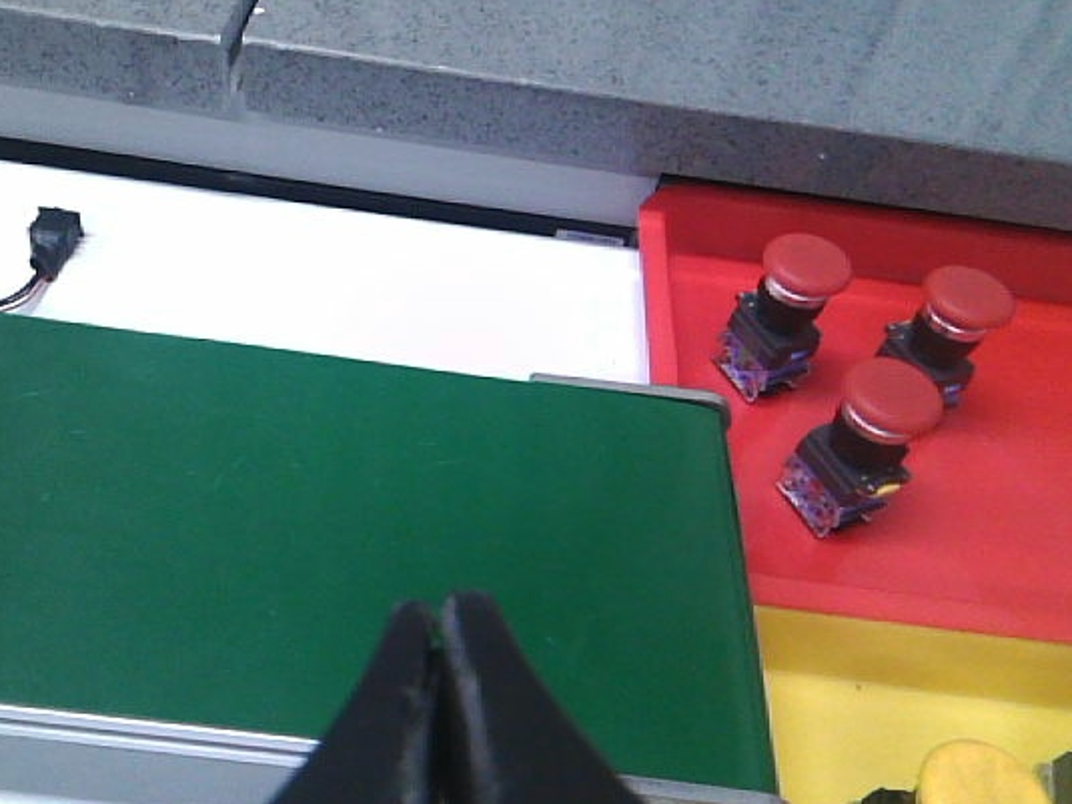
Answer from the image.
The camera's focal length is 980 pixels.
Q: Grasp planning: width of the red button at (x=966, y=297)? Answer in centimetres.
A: 3.6
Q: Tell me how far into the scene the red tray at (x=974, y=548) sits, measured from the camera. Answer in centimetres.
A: 42.9
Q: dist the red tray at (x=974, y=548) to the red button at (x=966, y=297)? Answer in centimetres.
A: 10.8
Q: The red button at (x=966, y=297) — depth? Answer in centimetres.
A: 42.2
